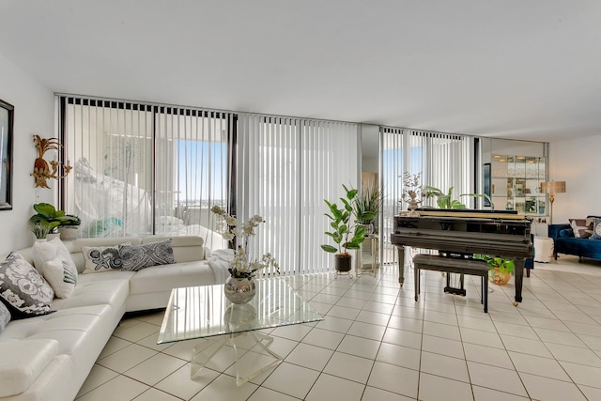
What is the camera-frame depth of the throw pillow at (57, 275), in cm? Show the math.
Opposite edges: (47, 260), (69, 296)
Physical size across the line of sight ≈ 34.3 cm
Size in the image = √((69 - 47)² + (296 - 260)²) = 42 px
Focal length ≈ 290 px
Distance = focal length · physical size / size in the image = 290 · 34.3 / 42 = 236.8 cm
